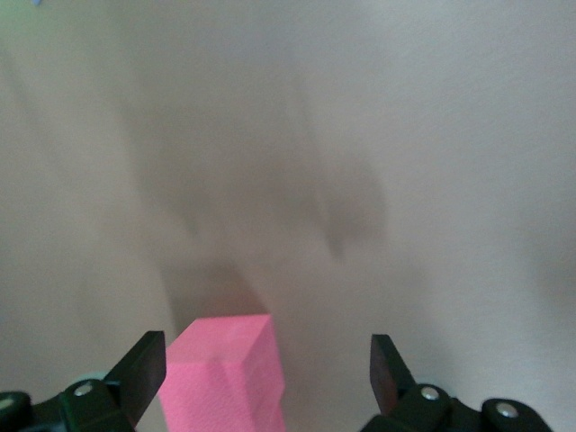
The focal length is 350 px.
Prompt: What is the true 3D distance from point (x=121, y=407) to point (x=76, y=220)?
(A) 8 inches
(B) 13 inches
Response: (A) 8 inches

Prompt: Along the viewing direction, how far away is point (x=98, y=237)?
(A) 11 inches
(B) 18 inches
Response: (A) 11 inches

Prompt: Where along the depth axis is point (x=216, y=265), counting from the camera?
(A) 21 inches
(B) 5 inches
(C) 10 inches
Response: (C) 10 inches

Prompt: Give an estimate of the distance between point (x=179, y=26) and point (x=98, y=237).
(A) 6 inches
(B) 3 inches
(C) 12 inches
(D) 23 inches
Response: (A) 6 inches

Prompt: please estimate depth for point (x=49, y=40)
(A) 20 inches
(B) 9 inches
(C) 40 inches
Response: (B) 9 inches

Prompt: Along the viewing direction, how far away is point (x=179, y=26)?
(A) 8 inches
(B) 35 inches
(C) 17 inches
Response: (A) 8 inches

